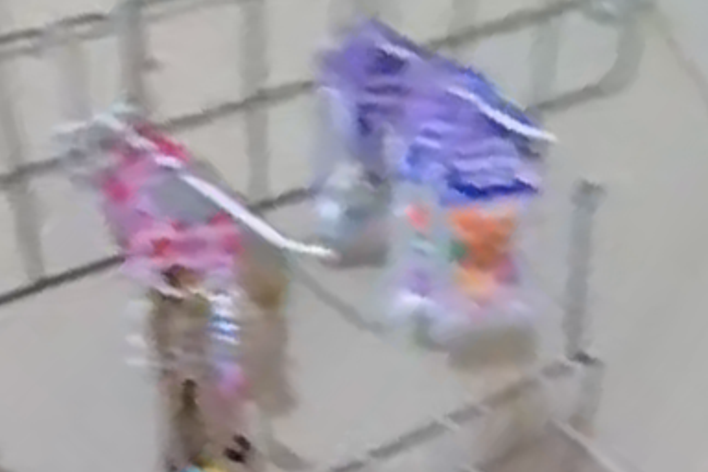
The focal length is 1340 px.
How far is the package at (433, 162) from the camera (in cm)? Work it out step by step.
Edge pixels: (431, 51), (431, 345)
Physical span ≈ 12.6 cm
Span in the image = 345 − 51 = 294 px
Depth = focal length × physical span ÷ span in the image = 1340 × 12.6 ÷ 294 = 57.4 cm
